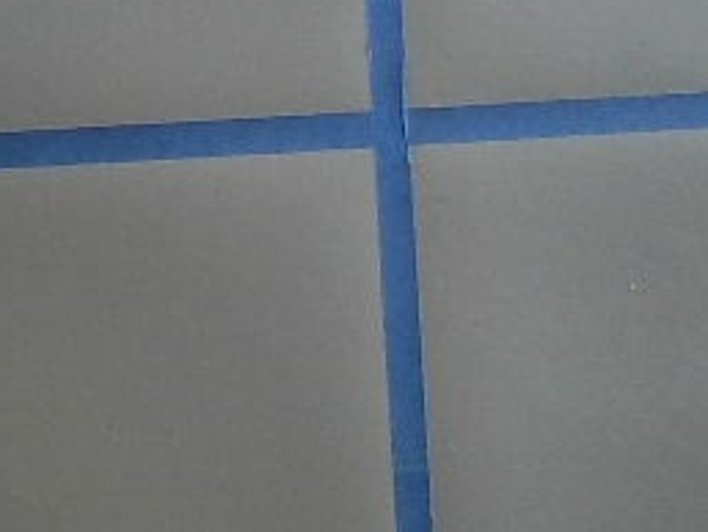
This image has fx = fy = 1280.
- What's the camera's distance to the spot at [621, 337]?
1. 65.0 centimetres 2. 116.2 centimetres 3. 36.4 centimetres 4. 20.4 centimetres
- 3
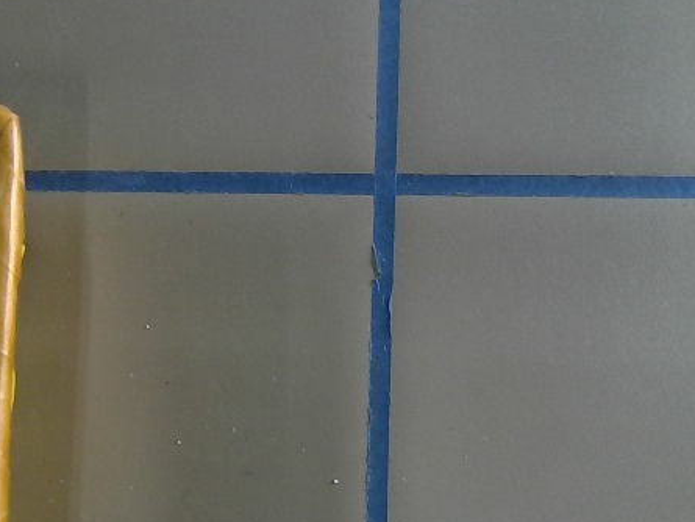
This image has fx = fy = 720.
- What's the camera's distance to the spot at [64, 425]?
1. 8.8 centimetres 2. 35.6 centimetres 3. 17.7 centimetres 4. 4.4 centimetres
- 2
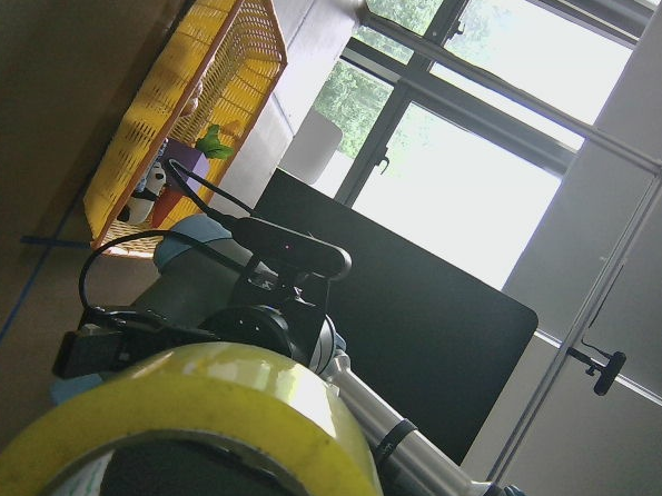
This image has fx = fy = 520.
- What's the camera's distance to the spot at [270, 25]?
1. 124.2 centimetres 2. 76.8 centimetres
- 2
